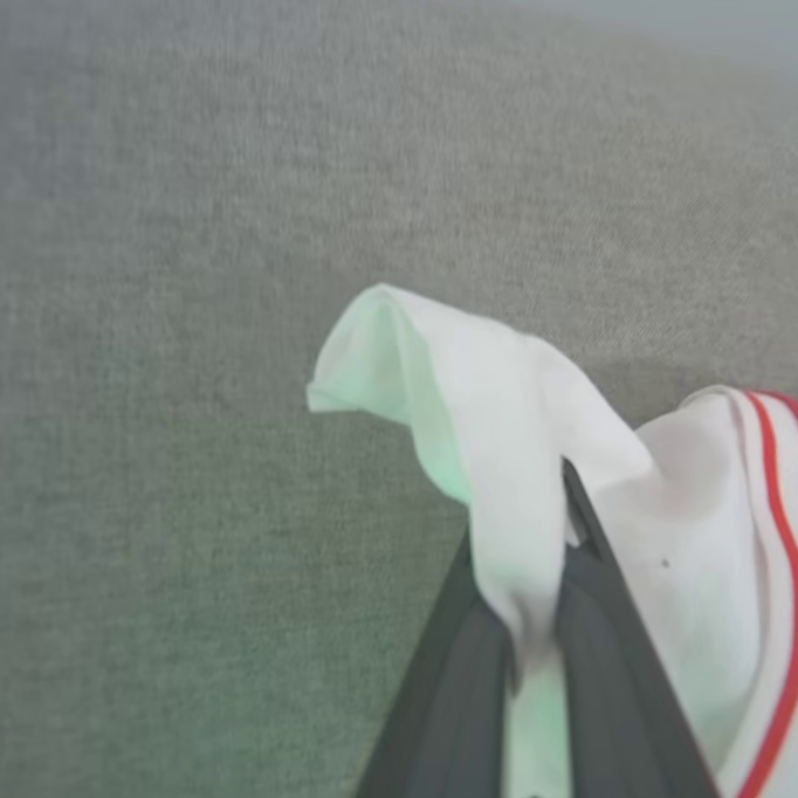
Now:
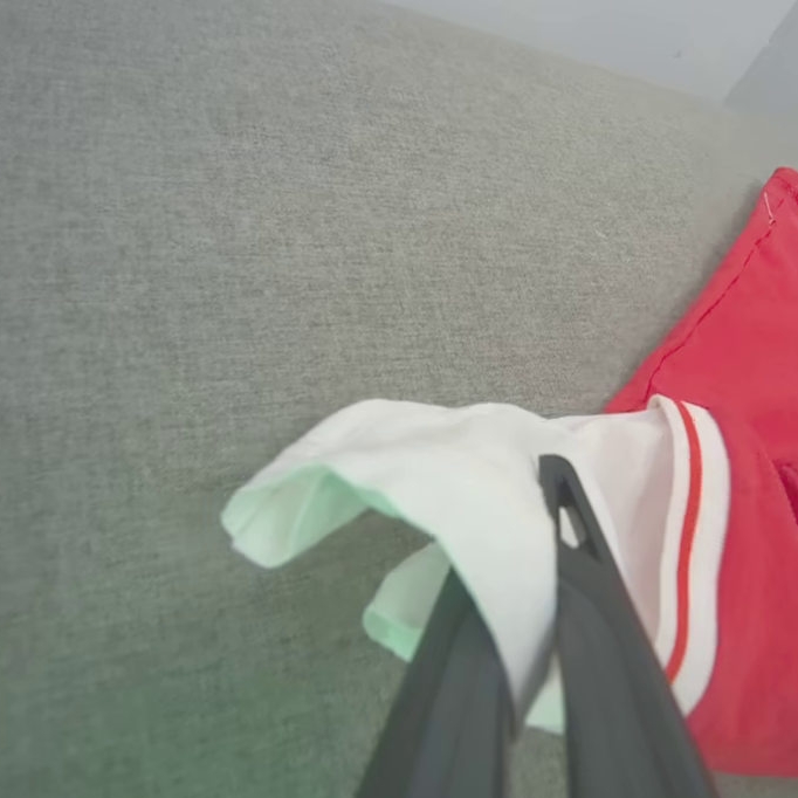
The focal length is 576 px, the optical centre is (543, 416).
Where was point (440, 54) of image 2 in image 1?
out of view
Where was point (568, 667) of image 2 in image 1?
on the gripper
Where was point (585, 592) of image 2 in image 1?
on the gripper
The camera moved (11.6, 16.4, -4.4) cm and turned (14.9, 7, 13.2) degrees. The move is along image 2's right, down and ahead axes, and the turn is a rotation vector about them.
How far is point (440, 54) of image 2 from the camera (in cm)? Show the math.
Match in image 1: out of view, so can't triangulate
Depth by eye ≈ 27.6 cm
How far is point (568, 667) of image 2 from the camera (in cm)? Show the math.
Match in image 1: it moves with the camera, so can't triangulate
Depth by eye ≈ 6.5 cm
